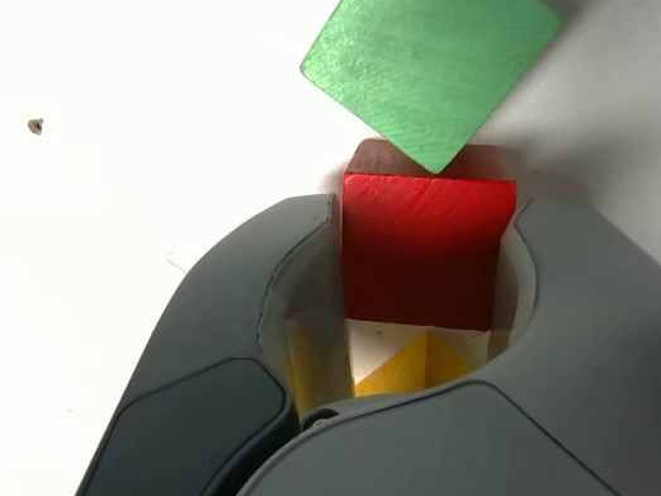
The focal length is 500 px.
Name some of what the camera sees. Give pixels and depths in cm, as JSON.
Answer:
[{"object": "red cube", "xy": [426, 246], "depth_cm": 11.6}, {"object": "green cube", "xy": [426, 47], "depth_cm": 10.6}]

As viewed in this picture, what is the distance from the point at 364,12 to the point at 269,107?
0.182ft

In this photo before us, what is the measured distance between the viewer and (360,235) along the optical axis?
119 millimetres

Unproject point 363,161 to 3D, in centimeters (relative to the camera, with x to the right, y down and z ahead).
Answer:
(0.8, -2.2, 12.4)

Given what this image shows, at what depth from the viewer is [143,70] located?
15.7 cm

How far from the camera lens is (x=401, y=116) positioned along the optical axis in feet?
0.370

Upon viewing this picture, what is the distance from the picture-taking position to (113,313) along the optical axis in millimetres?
198

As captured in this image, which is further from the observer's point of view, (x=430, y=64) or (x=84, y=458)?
(x=84, y=458)

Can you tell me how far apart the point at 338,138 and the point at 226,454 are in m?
0.110

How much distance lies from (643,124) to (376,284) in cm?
8.8

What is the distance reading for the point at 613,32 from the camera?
5.03 inches

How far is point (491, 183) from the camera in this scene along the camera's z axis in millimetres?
108

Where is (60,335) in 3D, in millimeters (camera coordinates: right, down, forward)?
(-113, 37, 208)

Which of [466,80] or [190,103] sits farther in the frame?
[190,103]

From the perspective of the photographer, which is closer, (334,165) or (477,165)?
(477,165)

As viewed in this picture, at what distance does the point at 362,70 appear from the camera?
4.33 inches

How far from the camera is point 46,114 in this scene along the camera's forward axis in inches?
6.67

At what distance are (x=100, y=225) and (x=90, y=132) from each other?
1.34 inches
